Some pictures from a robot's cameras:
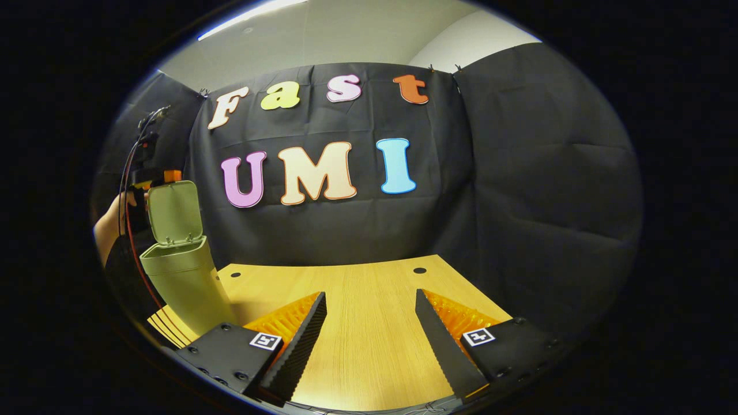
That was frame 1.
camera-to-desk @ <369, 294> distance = 562 mm
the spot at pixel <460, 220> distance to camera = 838 mm
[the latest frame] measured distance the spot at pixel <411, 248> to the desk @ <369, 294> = 377 mm
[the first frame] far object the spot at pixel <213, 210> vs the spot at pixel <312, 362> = The spot at pixel <213, 210>
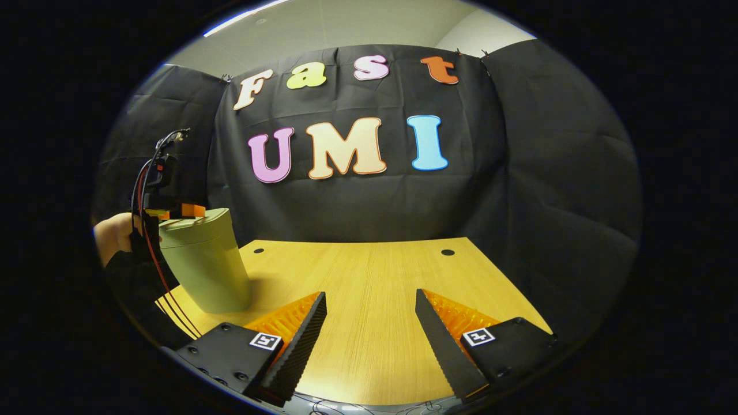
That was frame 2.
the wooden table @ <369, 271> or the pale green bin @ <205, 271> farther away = The wooden table
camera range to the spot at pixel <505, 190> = 699 mm
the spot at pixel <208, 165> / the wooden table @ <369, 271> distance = 1329 mm
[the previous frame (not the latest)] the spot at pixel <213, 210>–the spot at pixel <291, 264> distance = 585 mm
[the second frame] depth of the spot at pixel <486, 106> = 586 mm
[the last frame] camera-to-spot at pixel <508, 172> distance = 667 mm
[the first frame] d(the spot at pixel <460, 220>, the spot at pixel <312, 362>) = 873 mm
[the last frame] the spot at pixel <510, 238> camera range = 722 mm
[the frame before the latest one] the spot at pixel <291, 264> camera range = 856 mm
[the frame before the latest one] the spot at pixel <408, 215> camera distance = 818 mm
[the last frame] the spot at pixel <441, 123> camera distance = 666 mm
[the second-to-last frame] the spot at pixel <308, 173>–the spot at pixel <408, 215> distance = 494 mm
